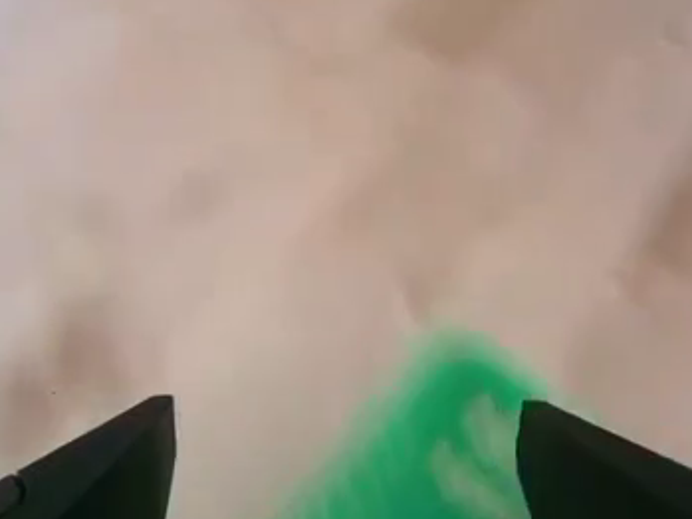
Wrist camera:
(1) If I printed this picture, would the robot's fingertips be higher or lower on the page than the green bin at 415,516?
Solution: higher
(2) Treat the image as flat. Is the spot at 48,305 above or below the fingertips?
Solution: above
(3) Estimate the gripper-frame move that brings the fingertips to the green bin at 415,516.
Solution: right by 2.8 cm, down by 6.4 cm and forward by 6.0 cm
